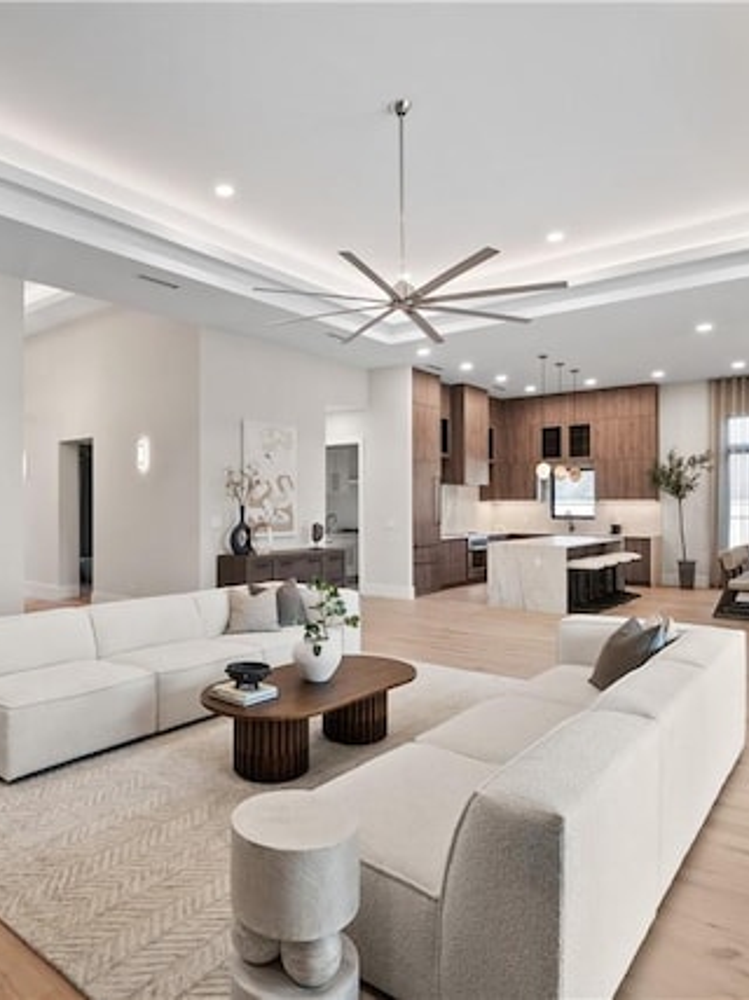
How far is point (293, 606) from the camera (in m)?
4.97
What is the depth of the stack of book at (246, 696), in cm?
329.1
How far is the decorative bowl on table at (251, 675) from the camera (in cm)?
334.8
